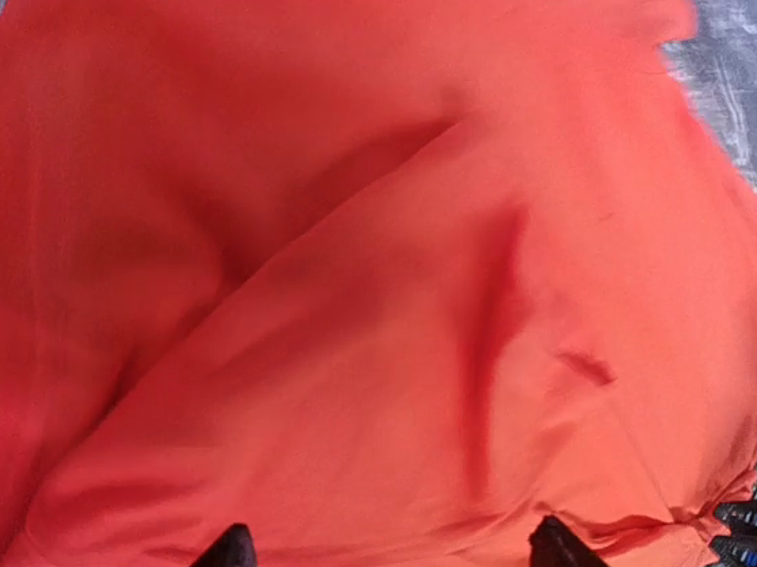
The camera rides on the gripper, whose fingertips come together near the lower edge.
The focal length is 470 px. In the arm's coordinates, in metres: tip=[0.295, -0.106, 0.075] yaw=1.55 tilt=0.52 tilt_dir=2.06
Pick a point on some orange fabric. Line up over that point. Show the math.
Orange fabric: pixel (382, 269)
Going straight down, the gripper lands at: (308, 437)
Error right in the image ≈ 0.029 m
Error up in the image ≈ 0.053 m
Image right, in the arm's axes = (cos(yaw), sin(yaw)) = (cos(1.55), sin(1.55)) = (0.021, 1.000)
Image up, in the arm's axes = (-sin(yaw), cos(yaw)) = (-1.000, 0.021)
Move = error right × image right + error up × image up = 0.029 × (0.021, 1.000) + 0.053 × (-1.000, 0.021) = (-0.052, 0.030) m
Target = tip + move = (0.295, -0.106) + (-0.052, 0.030) = (0.243, -0.076) m
Distance to move = √((-0.052)² + 0.030²) = 0.060 m
Lined up before moving (within 0.02 m)? 0.060 ≥ 0.02, so no
